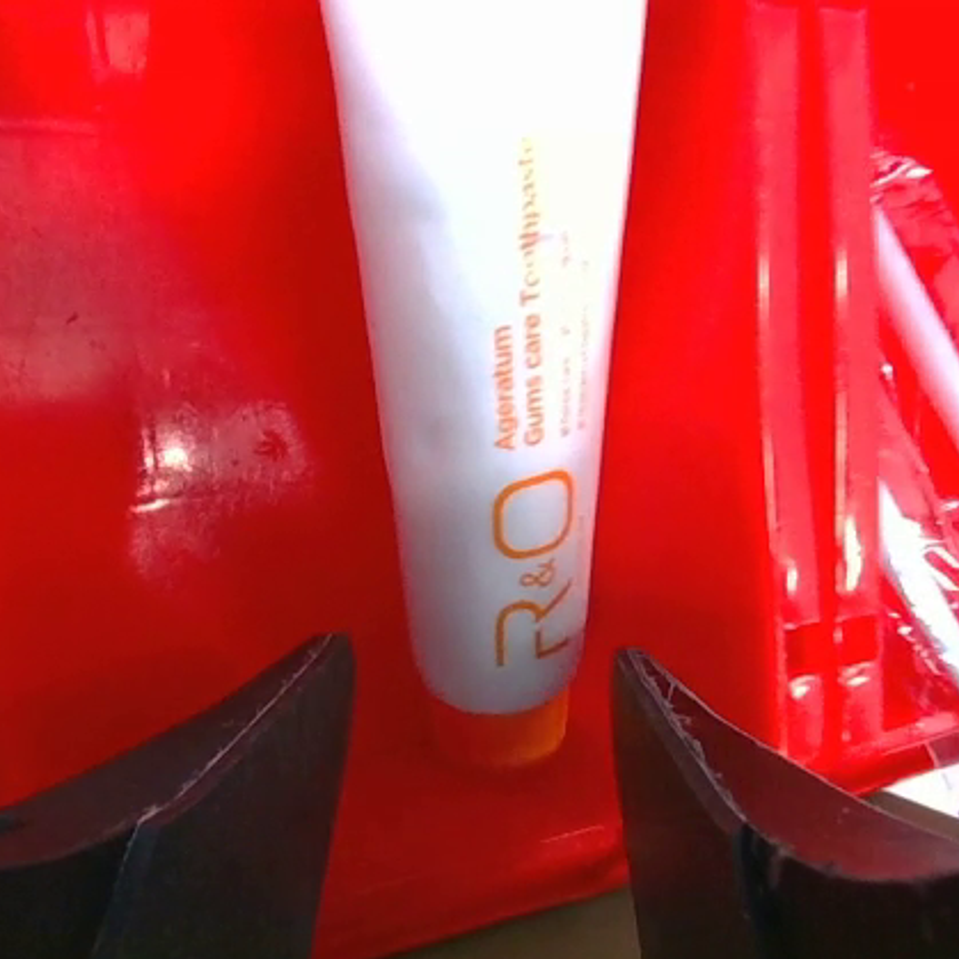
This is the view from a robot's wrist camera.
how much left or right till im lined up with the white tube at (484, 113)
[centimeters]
0.2 cm right

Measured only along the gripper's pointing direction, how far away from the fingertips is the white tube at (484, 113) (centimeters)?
Roughly 1.4 cm

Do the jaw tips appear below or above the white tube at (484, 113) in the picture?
Below

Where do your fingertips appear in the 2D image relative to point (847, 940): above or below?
Above

